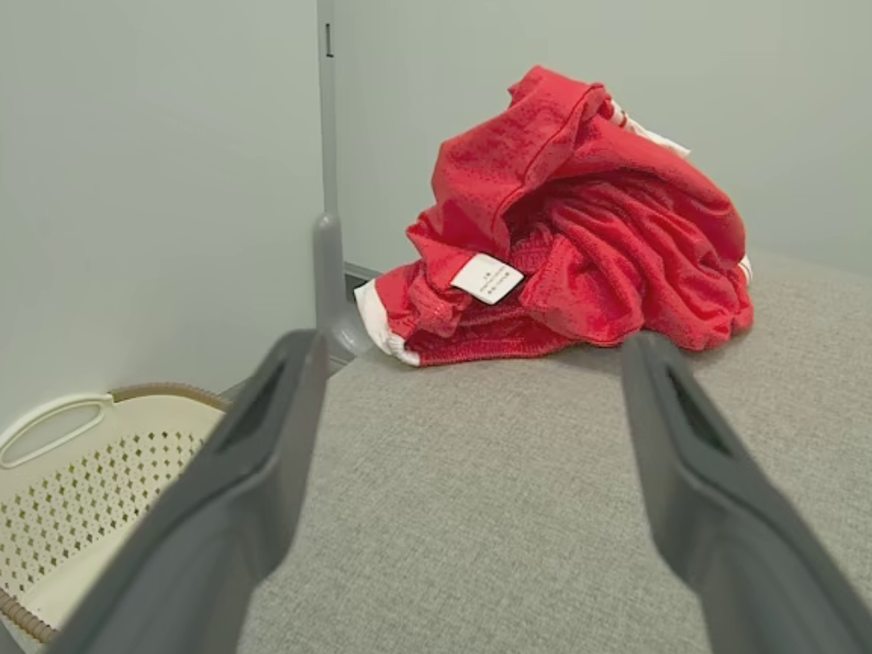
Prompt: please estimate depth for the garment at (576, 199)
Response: Approximately 42 centimeters.

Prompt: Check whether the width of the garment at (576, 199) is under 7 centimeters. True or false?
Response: False

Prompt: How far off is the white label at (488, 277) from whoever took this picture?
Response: I'd estimate 40 centimeters.

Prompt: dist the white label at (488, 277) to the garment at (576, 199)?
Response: Around 7 centimeters.

